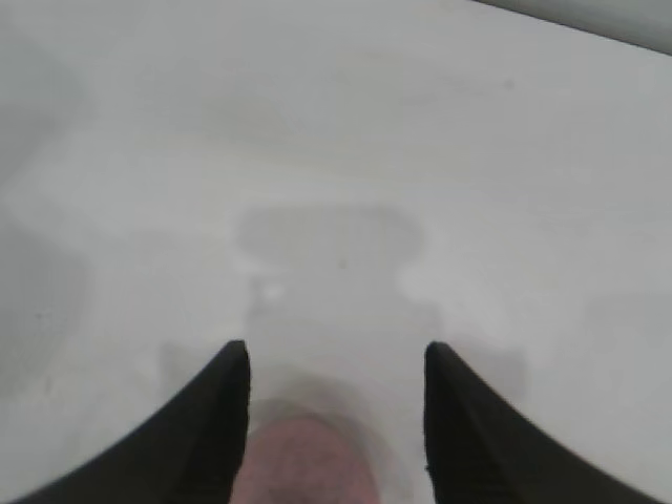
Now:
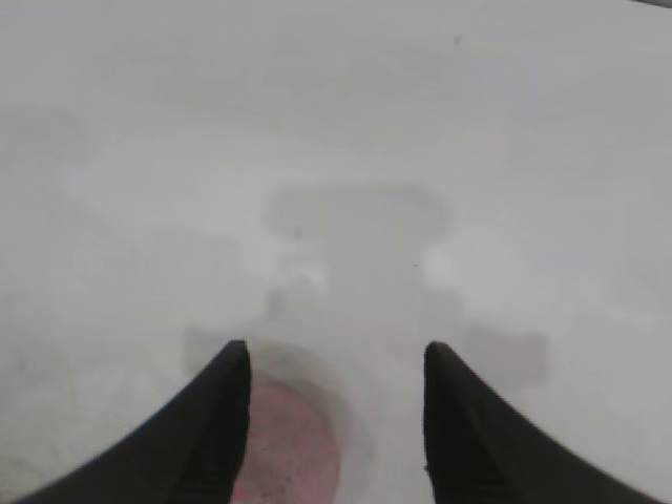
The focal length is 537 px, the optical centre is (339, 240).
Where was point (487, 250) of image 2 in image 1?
[533, 292]
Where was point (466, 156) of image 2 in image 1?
[516, 198]
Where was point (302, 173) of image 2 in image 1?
[352, 204]
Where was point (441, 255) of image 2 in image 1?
[487, 295]
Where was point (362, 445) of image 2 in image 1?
[398, 486]
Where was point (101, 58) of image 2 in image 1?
[153, 76]
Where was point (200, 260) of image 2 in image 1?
[242, 287]
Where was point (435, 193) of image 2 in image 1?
[483, 232]
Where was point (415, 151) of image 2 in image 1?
[465, 189]
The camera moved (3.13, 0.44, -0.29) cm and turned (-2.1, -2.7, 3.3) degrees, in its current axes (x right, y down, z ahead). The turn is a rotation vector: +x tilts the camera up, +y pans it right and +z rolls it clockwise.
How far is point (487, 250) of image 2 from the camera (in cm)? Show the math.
Match in image 1: (533, 292)
Lens distortion: small
Corrected for the turn = (533, 292) rotated by (2.1, 2.7, -3.3) degrees = (564, 261)
Parallax in x = 564 − 487 = 77 px
Pixels from centre = 564 − 339 = 225 px
Depth = (focal length × move right − pixels from centre × move ahead) / parallax = (537 × 3.13 − 225 × (-0.29)) / 77 = (1680.81 − (-65.25)) / 77 = 1746.06 / 77 = 22.7 cm
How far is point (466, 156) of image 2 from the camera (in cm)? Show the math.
Match in image 1: (516, 198)
Lens distortion: small
Corrected for the turn = (516, 198) rotated by (2.1, 2.7, -3.3) degrees = (542, 166)
Parallax in x = 542 − 466 = 76 px
Pixels from centre = 542 − 339 = 203 px
Depth = (focal length × move right − pixels from centre × move ahead) / parallax = (537 × 3.13 − 203 × (-0.29)) / 76 = (1680.81 − (-58.87)) / 76 = 1739.68 / 76 = 22.9 cm
